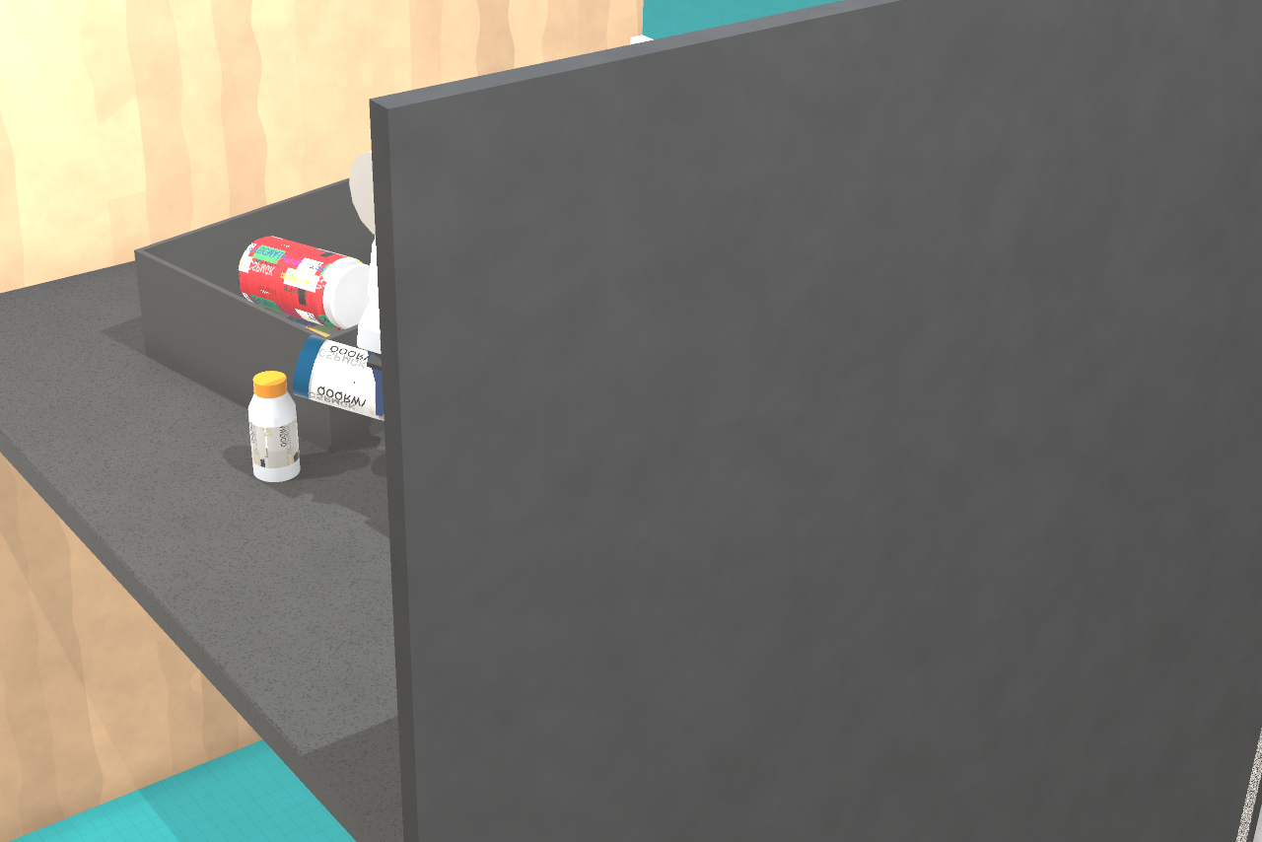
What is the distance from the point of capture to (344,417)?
1811 mm

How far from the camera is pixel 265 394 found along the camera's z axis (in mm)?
1729

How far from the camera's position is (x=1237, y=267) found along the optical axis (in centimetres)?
158.5

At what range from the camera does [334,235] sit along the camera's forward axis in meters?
2.125

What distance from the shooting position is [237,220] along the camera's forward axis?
2012 millimetres

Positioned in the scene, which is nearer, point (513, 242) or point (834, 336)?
point (513, 242)

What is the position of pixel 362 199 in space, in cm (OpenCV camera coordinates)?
(-21.9, -18.0, 154.4)

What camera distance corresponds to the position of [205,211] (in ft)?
7.325

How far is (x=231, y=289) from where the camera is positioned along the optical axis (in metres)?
2.038

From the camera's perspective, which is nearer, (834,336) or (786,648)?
(834,336)

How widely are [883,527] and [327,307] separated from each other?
2.121 ft

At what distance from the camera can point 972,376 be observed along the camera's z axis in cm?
142.1

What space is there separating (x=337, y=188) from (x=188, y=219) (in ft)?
0.747

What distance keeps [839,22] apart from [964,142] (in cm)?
16.6

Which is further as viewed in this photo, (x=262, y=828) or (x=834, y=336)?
(x=262, y=828)

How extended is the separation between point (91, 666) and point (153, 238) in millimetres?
568

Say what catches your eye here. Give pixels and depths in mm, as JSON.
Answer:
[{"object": "bottle", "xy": [273, 429], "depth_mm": 1739}]

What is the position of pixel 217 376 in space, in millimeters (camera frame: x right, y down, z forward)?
(-416, -45, 1907)
